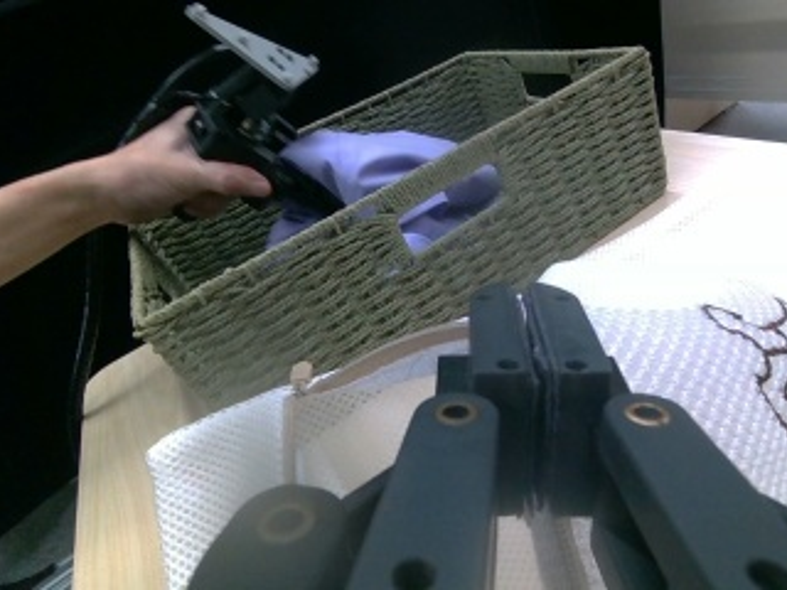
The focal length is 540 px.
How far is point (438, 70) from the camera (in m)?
0.572
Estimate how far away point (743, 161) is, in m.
0.432
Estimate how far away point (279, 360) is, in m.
0.316
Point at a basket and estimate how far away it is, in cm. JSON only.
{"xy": [529, 185], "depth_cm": 36.8}
